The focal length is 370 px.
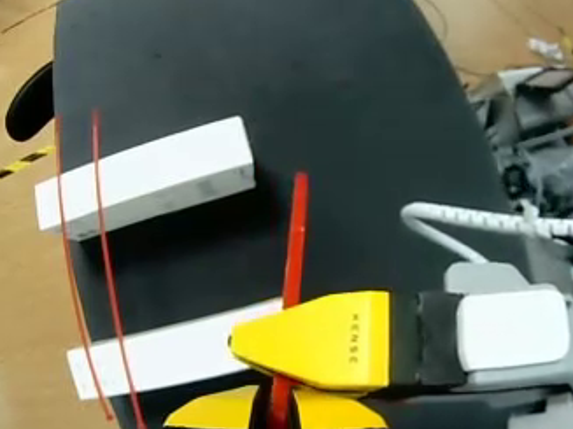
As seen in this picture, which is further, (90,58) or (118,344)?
(90,58)

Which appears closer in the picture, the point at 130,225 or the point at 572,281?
the point at 130,225

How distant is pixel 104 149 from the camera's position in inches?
20.67

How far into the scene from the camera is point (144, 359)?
365 mm

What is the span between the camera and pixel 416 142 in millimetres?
550

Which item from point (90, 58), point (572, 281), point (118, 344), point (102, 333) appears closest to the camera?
point (118, 344)

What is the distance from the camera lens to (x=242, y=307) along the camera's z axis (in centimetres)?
49.1

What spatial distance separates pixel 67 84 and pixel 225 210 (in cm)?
37.7

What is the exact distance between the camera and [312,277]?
0.503m

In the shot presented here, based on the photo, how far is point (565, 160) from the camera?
41.86 inches

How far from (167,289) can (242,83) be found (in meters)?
0.332

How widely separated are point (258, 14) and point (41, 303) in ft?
4.275

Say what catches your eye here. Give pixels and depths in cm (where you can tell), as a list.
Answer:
- straight tape (295, 244)
- table (237, 42): 57.0 cm
- long bent tape (113, 289)

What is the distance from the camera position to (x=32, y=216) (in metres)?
1.262

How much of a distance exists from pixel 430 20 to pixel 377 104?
4.649 ft

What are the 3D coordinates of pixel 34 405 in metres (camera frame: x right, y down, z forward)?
(-1.039, 0.774, 1.116)

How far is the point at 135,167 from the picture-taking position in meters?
0.408

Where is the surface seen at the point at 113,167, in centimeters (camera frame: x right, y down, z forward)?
(-20.6, -5.8, 40.7)
